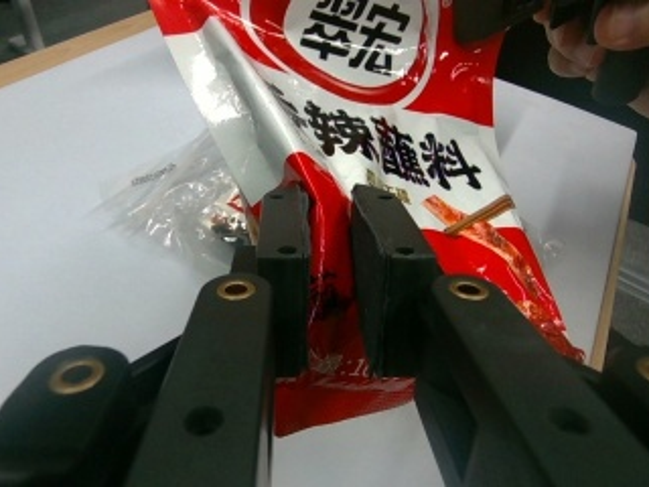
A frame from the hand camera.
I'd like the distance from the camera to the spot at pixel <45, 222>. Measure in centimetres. That's 28.4 centimetres.
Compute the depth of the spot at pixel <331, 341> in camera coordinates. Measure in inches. Depth: 4.5 inches.
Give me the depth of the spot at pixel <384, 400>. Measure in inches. 5.2 inches.
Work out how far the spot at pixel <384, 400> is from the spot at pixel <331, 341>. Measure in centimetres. The distance is about 3.3 centimetres.
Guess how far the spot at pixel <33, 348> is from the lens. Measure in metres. 0.226 metres, roughly.
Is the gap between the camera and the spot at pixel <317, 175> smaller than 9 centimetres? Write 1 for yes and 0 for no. 0
